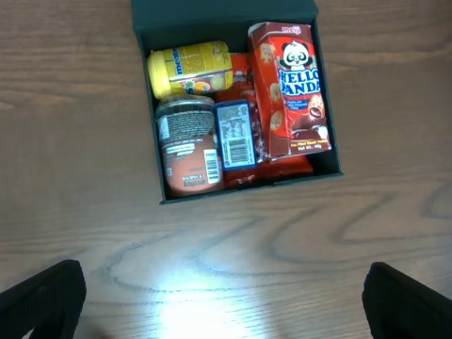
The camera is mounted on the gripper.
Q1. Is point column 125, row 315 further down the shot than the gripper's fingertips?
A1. yes

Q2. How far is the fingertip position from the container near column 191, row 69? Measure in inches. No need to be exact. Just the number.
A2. 11

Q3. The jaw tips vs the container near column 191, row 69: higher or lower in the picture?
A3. lower

